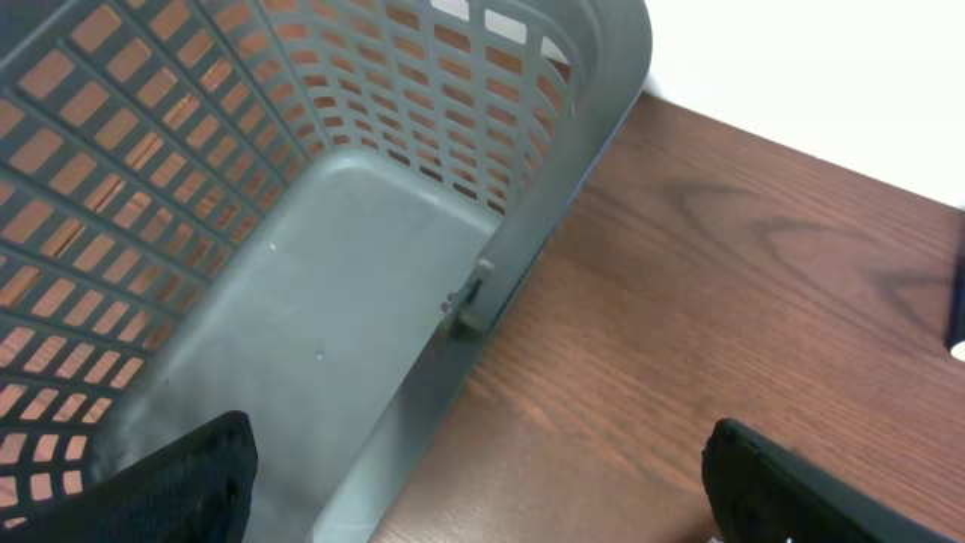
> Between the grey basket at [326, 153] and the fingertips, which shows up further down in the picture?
The fingertips
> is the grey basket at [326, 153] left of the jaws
Yes
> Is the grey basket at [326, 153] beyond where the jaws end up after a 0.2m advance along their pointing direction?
Yes
